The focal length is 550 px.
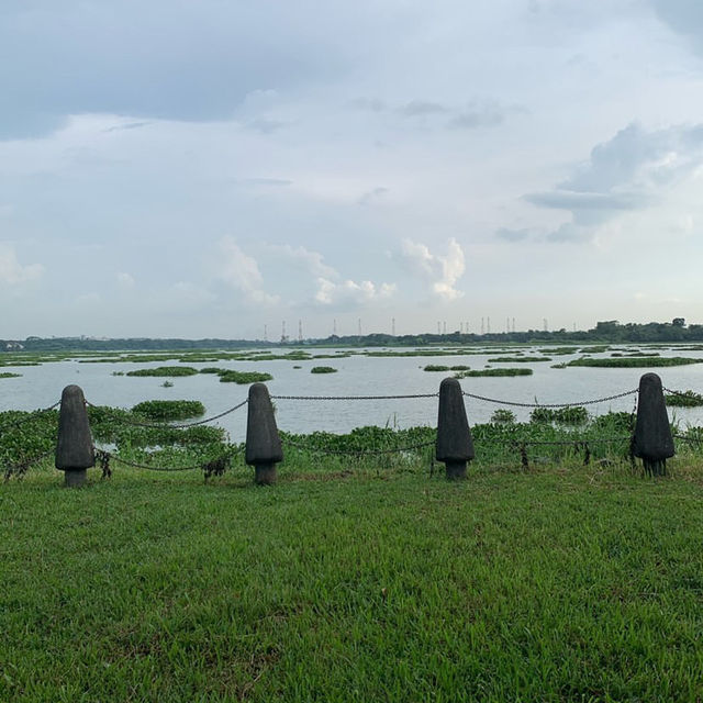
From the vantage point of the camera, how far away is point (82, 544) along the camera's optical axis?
548cm

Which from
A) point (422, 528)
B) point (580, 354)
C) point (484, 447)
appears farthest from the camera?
point (580, 354)

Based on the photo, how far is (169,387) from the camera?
135 feet

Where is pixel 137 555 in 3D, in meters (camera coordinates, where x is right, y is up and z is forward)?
(-1.99, -1.90, 5.10)

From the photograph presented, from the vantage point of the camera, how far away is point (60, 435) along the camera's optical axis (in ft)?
27.5

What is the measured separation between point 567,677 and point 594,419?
20327mm

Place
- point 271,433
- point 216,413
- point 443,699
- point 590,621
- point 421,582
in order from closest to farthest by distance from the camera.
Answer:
point 443,699
point 590,621
point 421,582
point 271,433
point 216,413

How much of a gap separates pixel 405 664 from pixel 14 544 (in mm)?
4377

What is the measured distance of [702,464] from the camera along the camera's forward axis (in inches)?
335

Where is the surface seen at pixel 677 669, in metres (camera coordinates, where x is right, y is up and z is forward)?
(1.85, -1.81, 3.10)

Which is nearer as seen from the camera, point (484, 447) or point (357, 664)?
point (357, 664)

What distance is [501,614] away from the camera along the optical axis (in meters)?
3.71

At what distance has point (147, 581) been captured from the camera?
4477 mm

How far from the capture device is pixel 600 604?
381 centimetres

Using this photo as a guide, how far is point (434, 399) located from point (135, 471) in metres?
22.4

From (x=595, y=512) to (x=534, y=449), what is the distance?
756 cm

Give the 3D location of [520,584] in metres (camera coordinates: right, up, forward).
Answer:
(1.26, -1.75, 4.10)

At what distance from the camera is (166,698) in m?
3.08

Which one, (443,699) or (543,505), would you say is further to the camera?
(543,505)

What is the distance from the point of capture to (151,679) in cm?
323

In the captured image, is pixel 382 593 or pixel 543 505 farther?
pixel 543 505

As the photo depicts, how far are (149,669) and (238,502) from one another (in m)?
3.74

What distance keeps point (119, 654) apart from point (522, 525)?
12.5 ft
